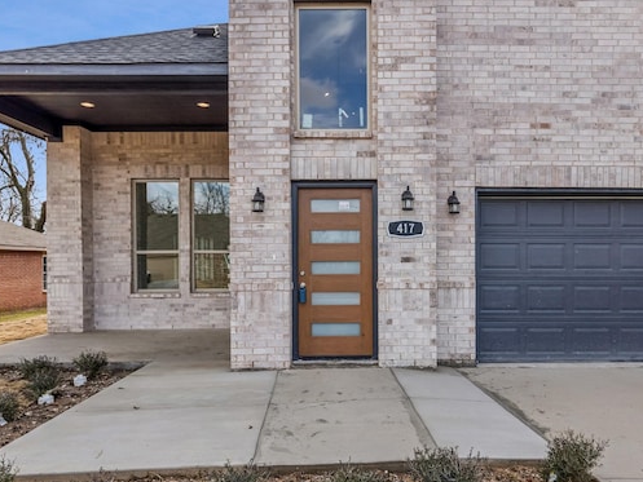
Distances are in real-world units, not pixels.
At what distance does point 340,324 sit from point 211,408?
7.06 feet

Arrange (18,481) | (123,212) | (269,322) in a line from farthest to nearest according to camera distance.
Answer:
(123,212), (269,322), (18,481)

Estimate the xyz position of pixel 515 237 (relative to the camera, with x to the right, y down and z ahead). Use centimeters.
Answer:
(271, -5, 632)

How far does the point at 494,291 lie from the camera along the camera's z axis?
6.26 meters

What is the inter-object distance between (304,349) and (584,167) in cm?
450

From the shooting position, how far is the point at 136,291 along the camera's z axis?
886 centimetres

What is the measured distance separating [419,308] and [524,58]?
3690 mm

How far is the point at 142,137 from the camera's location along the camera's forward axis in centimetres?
885

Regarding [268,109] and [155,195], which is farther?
[155,195]

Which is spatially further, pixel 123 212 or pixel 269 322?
pixel 123 212

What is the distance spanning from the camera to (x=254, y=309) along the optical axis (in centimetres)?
572

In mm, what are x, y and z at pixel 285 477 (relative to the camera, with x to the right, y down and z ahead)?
(-246, 1604, 3009)

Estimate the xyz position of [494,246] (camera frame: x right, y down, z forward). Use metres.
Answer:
(2.41, 0.08, 6.29)

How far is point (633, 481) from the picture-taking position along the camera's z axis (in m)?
2.96

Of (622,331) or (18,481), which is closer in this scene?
(18,481)

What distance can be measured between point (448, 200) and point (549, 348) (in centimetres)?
251

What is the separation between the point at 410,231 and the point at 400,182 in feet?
2.12

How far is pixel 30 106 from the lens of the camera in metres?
7.51

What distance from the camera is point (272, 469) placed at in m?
3.03

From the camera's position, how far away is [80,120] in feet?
27.3

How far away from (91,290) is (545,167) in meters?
8.14

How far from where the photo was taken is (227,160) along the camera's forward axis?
8909mm

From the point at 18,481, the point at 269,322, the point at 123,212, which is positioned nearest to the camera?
the point at 18,481
